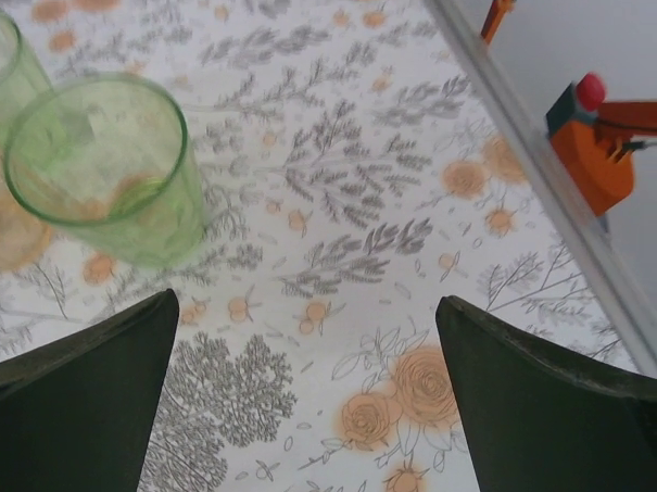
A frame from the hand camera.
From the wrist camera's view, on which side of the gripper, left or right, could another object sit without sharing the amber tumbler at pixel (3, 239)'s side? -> right
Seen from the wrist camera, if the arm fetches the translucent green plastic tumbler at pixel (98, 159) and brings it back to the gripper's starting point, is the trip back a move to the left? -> no
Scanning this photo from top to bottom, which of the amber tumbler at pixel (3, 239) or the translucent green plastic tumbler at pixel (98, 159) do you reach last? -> the amber tumbler
